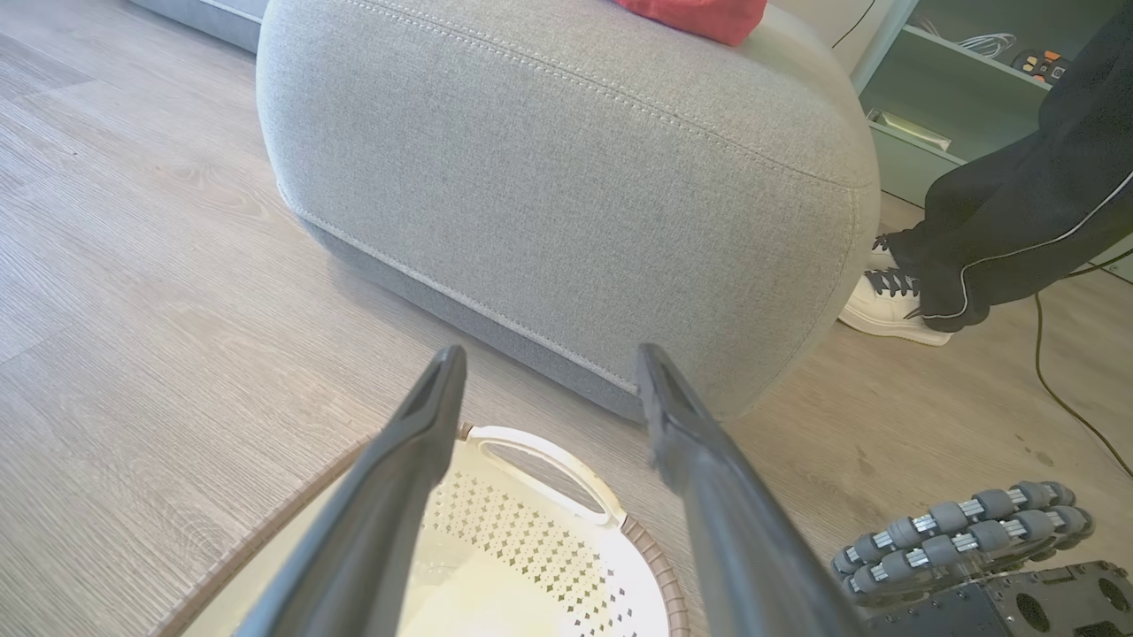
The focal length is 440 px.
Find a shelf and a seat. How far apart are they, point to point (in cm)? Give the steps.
Shelf: at (956, 80), depth ≈ 121.2 cm
Seat: at (566, 178), depth ≈ 31.4 cm
Difference across the image ≈ 128.6 cm
Depth difference = 121.2 − 31.4 = 89.8 cm
Straight-line distance = √(difference across the image² + depth difference²) = √(128.6² + 89.8²) = 156.9 cm
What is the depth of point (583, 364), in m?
0.400
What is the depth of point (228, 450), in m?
0.381
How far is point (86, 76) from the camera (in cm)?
76.7
